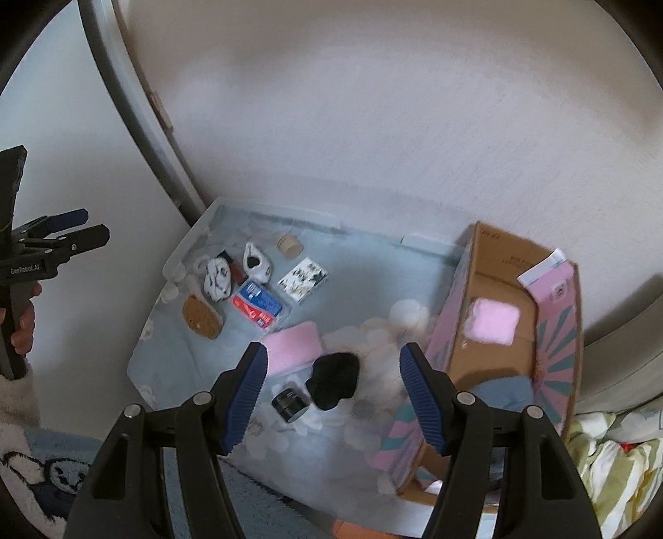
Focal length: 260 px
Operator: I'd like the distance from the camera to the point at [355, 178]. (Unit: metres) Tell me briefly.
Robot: The camera sees the point at [355, 178] at a depth of 0.304 m.
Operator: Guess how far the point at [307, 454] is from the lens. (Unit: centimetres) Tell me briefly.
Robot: In camera coordinates, the point at [307, 454] has a depth of 25.0 cm.
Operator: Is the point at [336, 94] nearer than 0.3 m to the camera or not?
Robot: yes
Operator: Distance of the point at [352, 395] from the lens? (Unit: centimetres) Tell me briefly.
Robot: In this image, the depth of the point at [352, 395] is roughly 27.5 cm.
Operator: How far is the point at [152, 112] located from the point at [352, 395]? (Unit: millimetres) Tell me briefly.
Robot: The real-world distance between the point at [152, 112] and the point at [352, 395] is approximately 482 mm.
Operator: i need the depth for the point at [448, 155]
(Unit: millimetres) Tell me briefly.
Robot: The point at [448, 155] has a depth from the camera of 226 mm.
